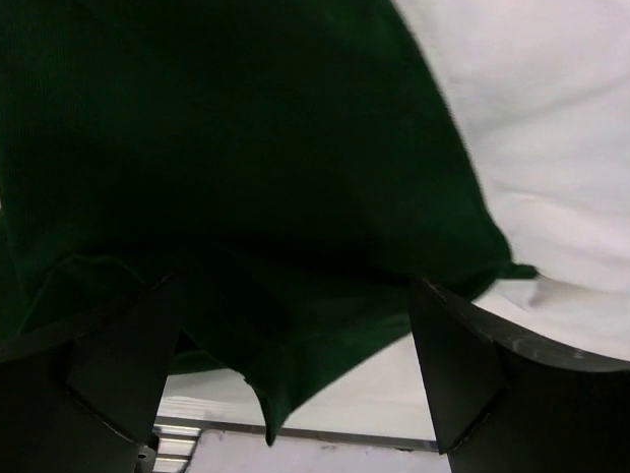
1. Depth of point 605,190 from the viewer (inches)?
Roughly 7.1 inches.
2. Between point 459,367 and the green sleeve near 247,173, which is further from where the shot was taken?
Farther: the green sleeve near 247,173
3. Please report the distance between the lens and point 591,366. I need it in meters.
Roughly 0.064 meters from the viewpoint.
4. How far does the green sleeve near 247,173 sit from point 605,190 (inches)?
roughly 6.3 inches
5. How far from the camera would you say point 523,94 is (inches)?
Close to 5.8 inches.
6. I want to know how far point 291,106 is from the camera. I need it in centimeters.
About 13.5 centimeters from the camera.
